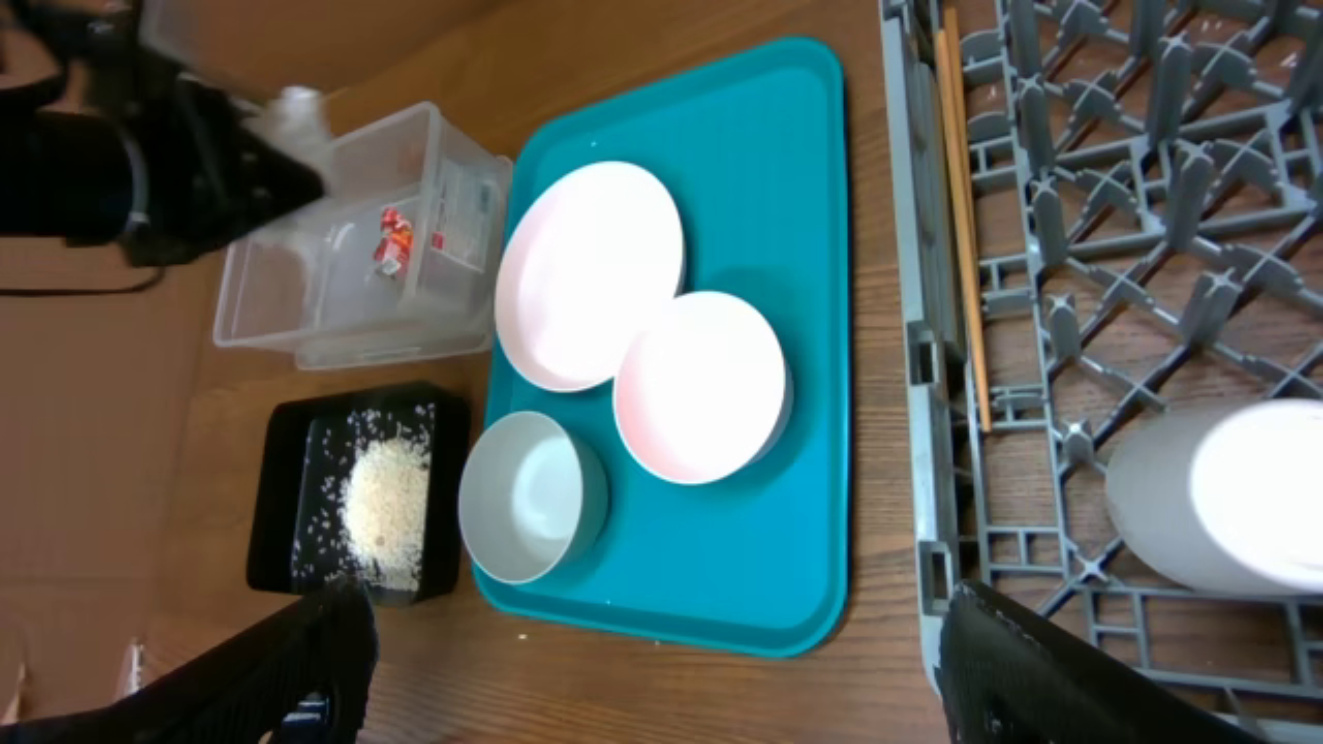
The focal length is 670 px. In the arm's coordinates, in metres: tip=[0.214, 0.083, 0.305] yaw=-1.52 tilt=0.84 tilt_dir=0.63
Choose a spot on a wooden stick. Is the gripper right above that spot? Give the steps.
Wooden stick: at (947, 54)
Where the gripper would land: (933, 566)
Error right in the image ≈ 0.021 m
Error up in the image ≈ 0.290 m
Image right, in the arm's axes = (cos(yaw), sin(yaw)) = (cos(-1.52), sin(-1.52)) = (0.051, -0.999)
Image up, in the arm's axes = (-sin(yaw), cos(yaw)) = (0.999, 0.051)
Move = error right × image right + error up × image up = 0.021 × (0.051, -0.999) + 0.290 × (0.999, 0.051) = (0.291, -0.006) m
New position = tip + move = (0.214, 0.083) + (0.291, -0.006) = (0.505, 0.077) m
Distance to move = √(0.291² + (-0.006)²) = 0.291 m
Lined up (within 0.02 m)? 0.291 ≥ 0.02, so no
